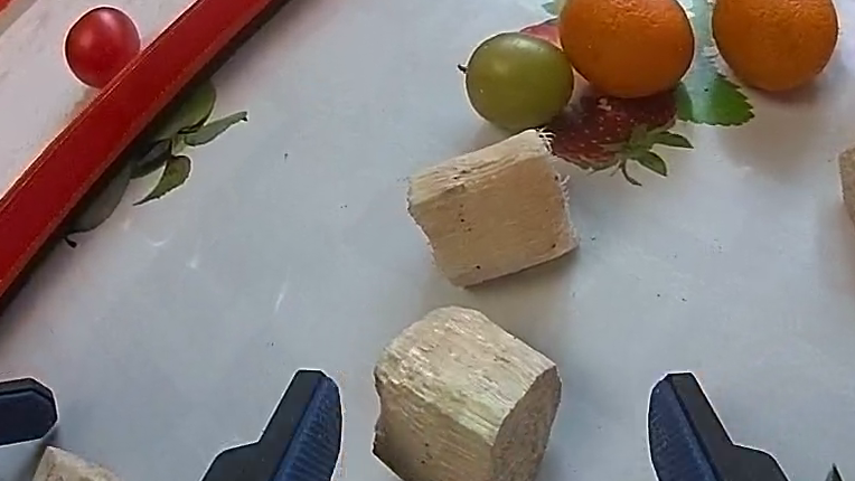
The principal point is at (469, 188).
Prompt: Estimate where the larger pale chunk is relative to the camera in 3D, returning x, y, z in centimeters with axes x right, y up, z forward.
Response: (-0.4, -3.6, 10.9)

